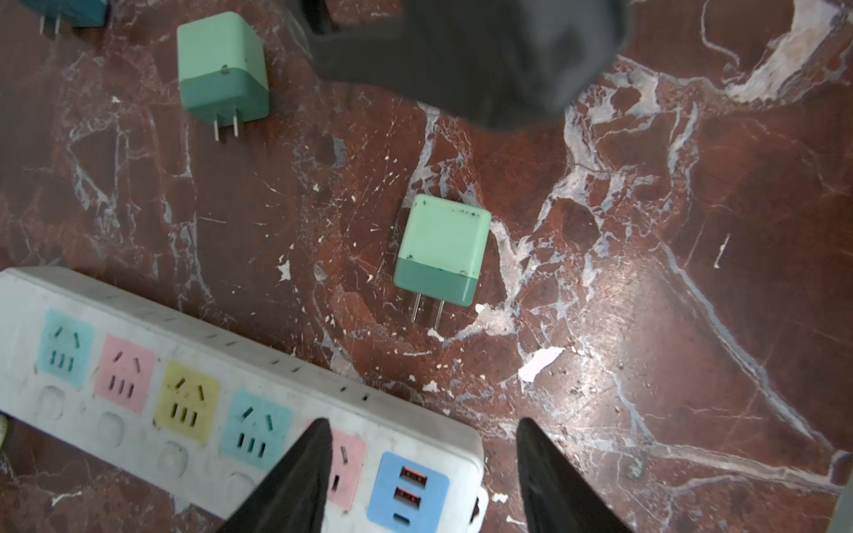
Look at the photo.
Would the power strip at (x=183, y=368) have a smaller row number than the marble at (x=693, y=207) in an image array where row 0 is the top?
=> no
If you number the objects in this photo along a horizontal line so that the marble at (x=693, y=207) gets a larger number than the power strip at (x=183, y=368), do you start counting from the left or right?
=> left
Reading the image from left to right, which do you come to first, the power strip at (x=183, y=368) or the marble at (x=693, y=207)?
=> the power strip
